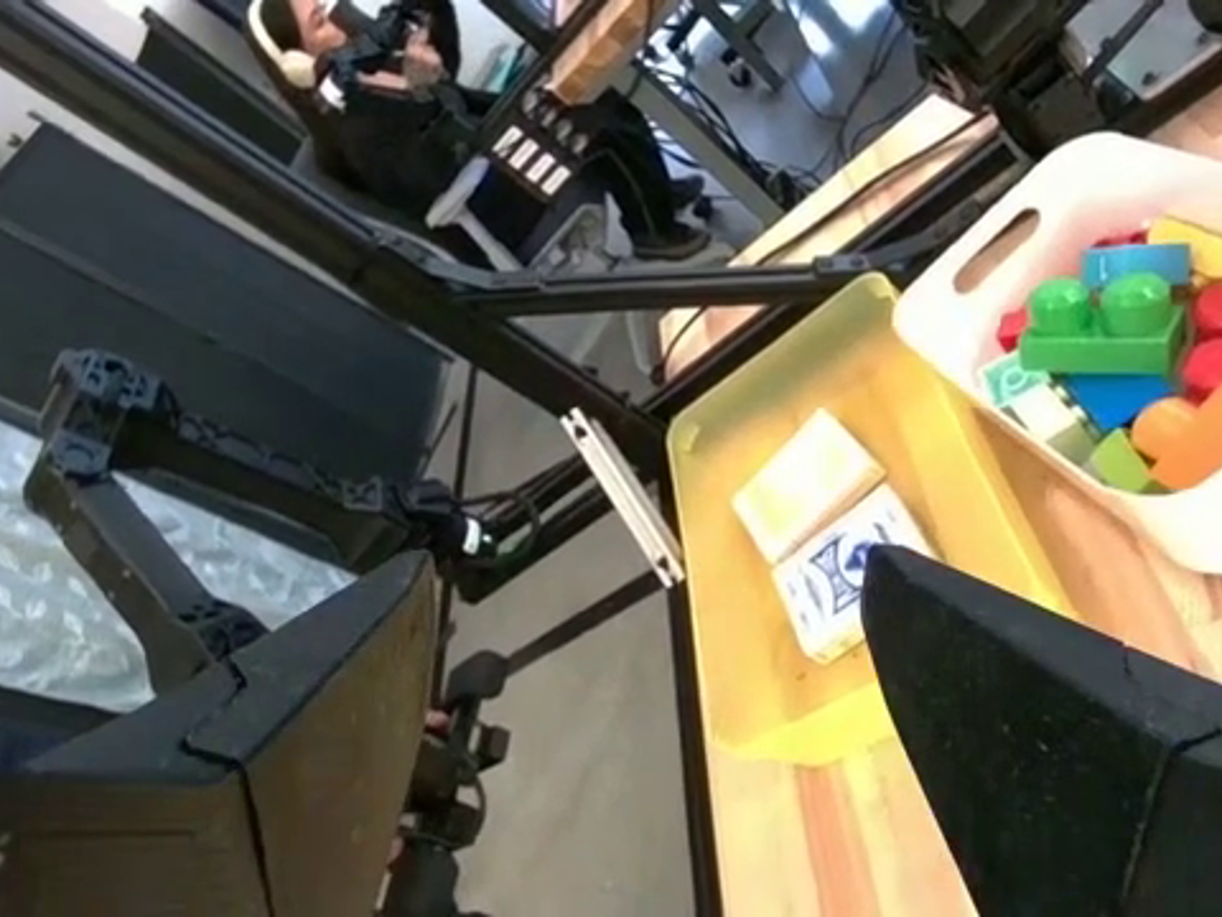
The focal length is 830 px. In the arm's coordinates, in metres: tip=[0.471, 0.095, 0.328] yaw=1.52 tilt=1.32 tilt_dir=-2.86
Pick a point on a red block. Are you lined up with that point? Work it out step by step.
Red block: at (1200, 368)
Where the gripper would land if lowered vertically: right of the image
Offset right in the image ≈ 0.057 m (measured parallel to the ground, though from here the point appears left of the landing spot)
Offset up in the image ≈ 0.219 m
Image right, in the arm's axes = (cos(yaw), sin(yaw)) = (cos(1.52), sin(1.52)) = (0.051, 0.999)
Image up, in the arm's axes = (-sin(yaw), cos(yaw)) = (-0.999, 0.051)
Move = offset right × image right + offset up × image up = 0.057 × (0.051, 0.999) + 0.219 × (-0.999, 0.051) = (-0.216, 0.068) m
Goal = tip + move = (0.471, 0.095) + (-0.216, 0.068) = (0.255, 0.163) m
Length of the move = √((-0.216)² + 0.068²) = 0.226 m
Lined up (within 0.02 m)? 0.226 ≥ 0.02, so no
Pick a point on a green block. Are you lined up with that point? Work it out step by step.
Green block: at (1116, 340)
Where the gripper would land if lowered vertically: right of the image
Offset right in the image ≈ 0.039 m (measured parallel to the ground, though from here the point appears left of the landing spot)
Offset up in the image ≈ 0.244 m
Image right, in the arm's axes = (cos(yaw), sin(yaw)) = (cos(1.52), sin(1.52)) = (0.051, 0.999)
Image up, in the arm's axes = (-sin(yaw), cos(yaw)) = (-0.999, 0.051)
Move = offset right × image right + offset up × image up = 0.039 × (0.051, 0.999) + 0.244 × (-0.999, 0.051) = (-0.242, 0.051) m
Goal = tip + move = (0.471, 0.095) + (-0.242, 0.051) = (0.229, 0.146) m
Length of the move = √((-0.242)² + 0.051²) = 0.247 m
Lined up (within 0.02 m)? 0.247 ≥ 0.02, so no
